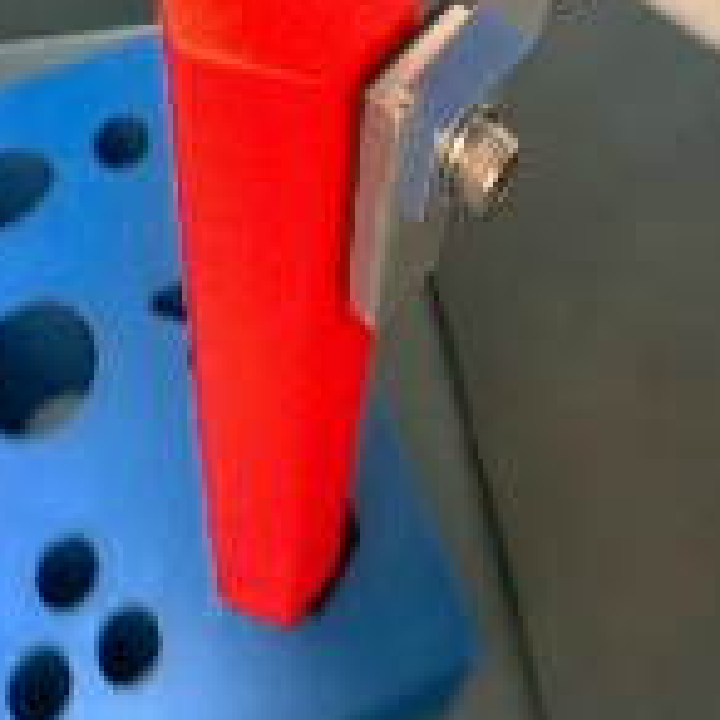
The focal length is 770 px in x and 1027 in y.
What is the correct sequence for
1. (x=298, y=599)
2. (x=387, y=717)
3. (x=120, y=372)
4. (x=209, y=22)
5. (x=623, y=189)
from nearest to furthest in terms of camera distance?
(x=209, y=22), (x=298, y=599), (x=387, y=717), (x=120, y=372), (x=623, y=189)

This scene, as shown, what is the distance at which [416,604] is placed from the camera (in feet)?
0.763

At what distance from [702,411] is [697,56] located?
0.092 meters

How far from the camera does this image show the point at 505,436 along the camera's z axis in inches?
11.65

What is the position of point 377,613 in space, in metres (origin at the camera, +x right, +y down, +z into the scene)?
(0.005, 0.056, 0.230)

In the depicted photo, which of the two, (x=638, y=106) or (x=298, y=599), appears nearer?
(x=298, y=599)

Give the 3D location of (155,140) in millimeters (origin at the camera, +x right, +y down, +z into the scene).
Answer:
(-82, -66, 299)

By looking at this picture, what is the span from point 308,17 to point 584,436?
19.1 centimetres

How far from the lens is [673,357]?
0.844 feet

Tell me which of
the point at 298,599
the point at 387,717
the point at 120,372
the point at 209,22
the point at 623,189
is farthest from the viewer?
the point at 623,189

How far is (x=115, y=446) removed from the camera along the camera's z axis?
9.59 inches

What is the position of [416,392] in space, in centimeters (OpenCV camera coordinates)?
(2.2, 1.0, 32.1)

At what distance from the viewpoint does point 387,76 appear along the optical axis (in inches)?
4.35

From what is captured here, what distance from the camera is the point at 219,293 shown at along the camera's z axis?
137 millimetres

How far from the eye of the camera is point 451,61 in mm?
107

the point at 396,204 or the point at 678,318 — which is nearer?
the point at 396,204

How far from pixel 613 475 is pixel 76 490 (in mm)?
174

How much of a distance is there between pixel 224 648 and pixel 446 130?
151 mm

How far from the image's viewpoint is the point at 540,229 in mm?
302

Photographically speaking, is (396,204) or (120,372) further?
(120,372)

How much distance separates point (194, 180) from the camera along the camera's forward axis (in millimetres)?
122

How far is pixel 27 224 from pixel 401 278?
7.83 inches

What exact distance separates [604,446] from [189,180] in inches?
7.32
